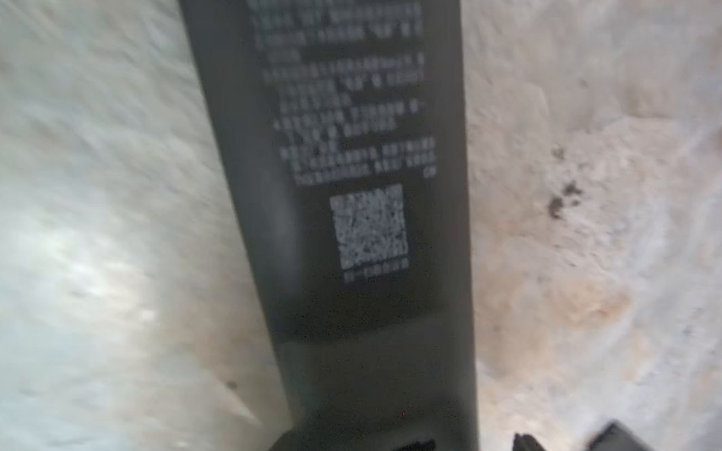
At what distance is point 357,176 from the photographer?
0.208 ft

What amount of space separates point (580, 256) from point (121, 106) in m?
0.113

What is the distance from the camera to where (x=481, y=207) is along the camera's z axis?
89 mm

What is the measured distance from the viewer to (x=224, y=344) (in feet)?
0.276

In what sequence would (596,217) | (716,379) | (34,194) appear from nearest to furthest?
(34,194)
(596,217)
(716,379)

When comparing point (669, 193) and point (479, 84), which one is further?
point (669, 193)

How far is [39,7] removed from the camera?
62 mm

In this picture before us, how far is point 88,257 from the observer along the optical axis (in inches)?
2.88

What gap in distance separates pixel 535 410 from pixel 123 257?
0.404 feet

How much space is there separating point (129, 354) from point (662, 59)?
0.141m

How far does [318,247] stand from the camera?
66mm

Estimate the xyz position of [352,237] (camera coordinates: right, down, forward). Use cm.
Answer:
(-0.1, 0.2, 6.6)

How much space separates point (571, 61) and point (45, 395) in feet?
0.424

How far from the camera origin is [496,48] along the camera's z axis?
78mm

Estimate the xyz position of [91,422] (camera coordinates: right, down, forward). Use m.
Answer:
(-0.055, 0.038, 0.083)

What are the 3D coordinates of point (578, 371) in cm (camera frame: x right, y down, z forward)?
(7.5, 4.7, 11.7)

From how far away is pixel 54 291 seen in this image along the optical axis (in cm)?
7.4

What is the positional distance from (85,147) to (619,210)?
12.5cm

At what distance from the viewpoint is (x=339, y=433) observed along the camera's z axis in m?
0.077

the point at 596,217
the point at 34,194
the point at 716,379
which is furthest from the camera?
the point at 716,379

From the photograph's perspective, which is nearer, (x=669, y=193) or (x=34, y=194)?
(x=34, y=194)

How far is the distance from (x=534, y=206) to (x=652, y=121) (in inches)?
1.63

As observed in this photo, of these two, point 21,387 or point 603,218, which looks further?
point 603,218
